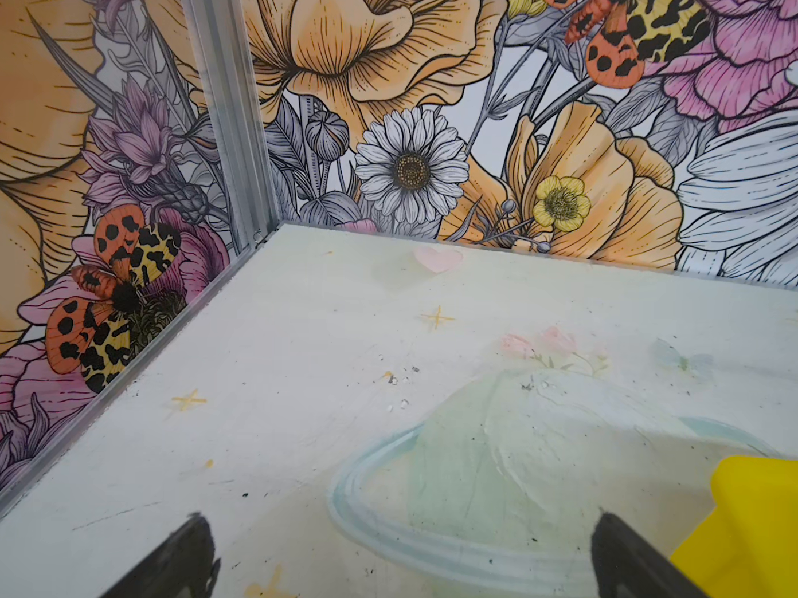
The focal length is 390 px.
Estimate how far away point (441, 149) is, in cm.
41.9
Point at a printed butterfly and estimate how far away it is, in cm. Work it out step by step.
Pixel: (87, 338)
Edge pixels: (76, 368), (143, 219)
Apparent span = √((143 - 76)² + (368 - 219)²) = 163 px
True span ≈ 12.8 cm
Distance = focal length × true span / apparent span = 390 × 12.8 / 163 = 30.6 cm
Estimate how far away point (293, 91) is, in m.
0.42
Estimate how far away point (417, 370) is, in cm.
29.1
